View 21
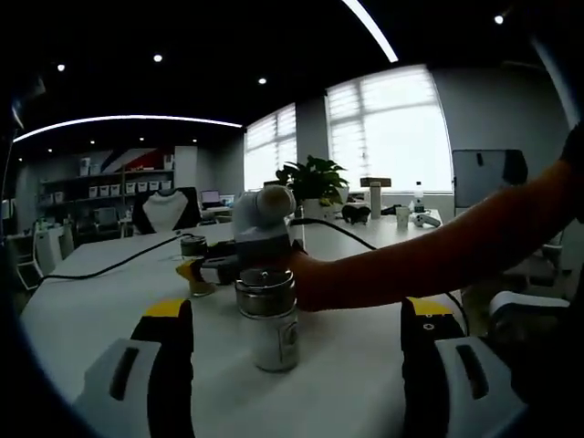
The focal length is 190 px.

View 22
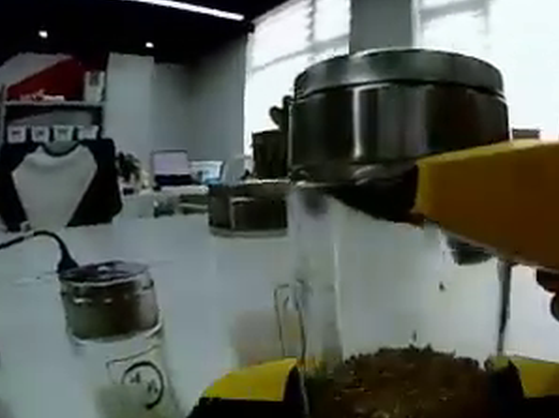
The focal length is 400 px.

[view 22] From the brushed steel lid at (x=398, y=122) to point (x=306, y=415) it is 8 centimeters.
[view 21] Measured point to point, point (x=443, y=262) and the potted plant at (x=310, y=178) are 89 centimeters apart.
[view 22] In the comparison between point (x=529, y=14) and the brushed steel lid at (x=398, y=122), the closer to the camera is the brushed steel lid at (x=398, y=122).
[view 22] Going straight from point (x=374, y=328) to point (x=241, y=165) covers 266 centimeters.
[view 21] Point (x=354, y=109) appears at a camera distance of 236 centimeters.
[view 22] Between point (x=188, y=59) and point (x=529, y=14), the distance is 481 centimeters.
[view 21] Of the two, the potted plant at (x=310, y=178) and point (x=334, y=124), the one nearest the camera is the potted plant at (x=310, y=178).
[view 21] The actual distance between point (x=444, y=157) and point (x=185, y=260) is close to 244 centimeters.
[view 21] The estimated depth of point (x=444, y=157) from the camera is 165 centimeters.
